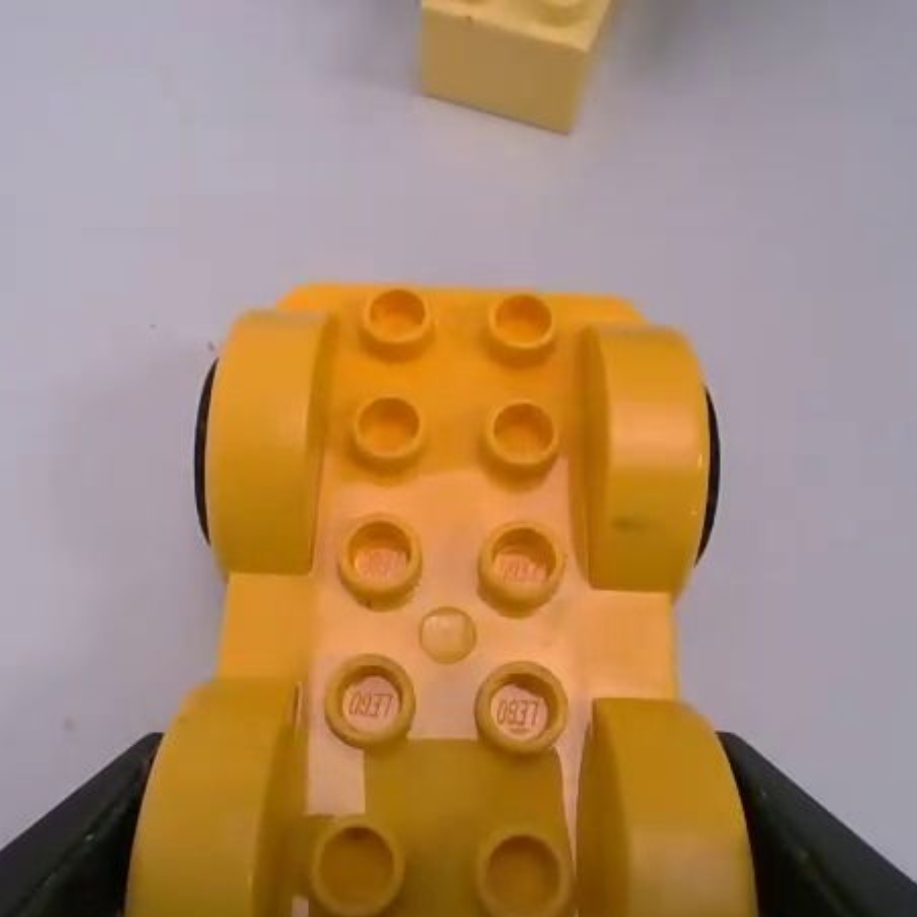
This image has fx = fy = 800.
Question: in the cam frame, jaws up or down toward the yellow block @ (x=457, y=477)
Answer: up

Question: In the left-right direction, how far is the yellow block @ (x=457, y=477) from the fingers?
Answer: right: 4 mm

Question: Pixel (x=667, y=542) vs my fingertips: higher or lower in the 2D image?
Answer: higher

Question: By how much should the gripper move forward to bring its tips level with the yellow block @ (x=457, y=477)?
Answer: 18 mm

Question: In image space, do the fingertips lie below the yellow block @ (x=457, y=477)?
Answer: yes

